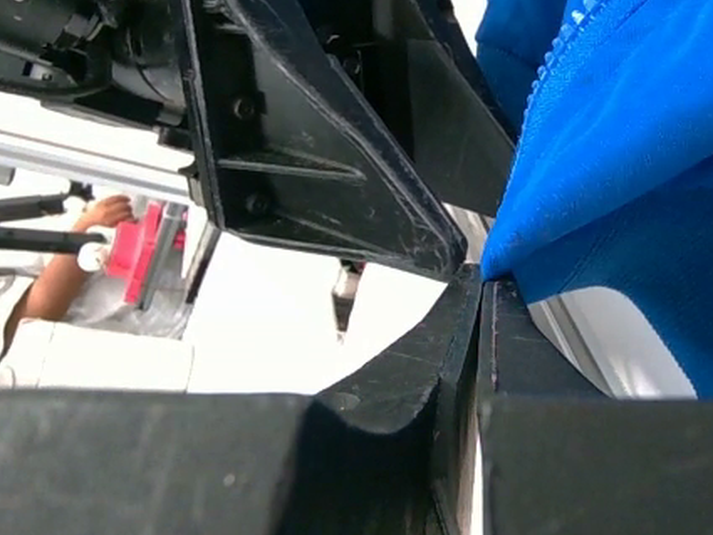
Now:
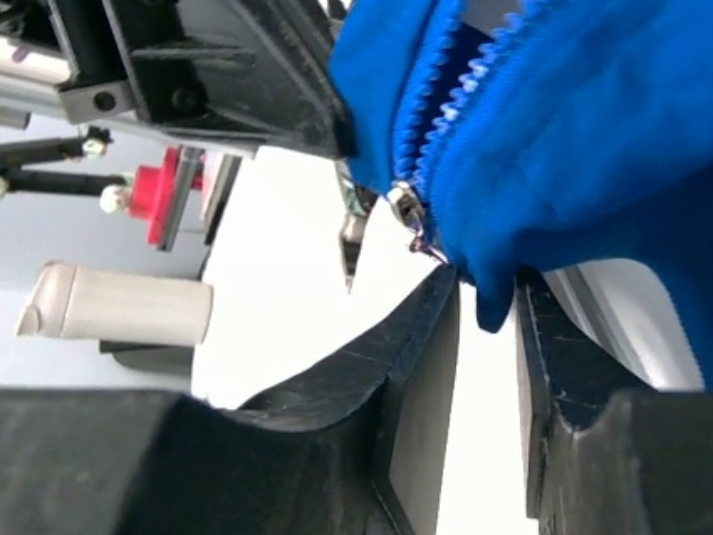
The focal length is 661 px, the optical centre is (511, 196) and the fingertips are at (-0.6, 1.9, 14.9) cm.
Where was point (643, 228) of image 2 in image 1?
[615, 262]
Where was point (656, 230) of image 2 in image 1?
[628, 262]
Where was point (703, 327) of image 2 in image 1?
[689, 343]
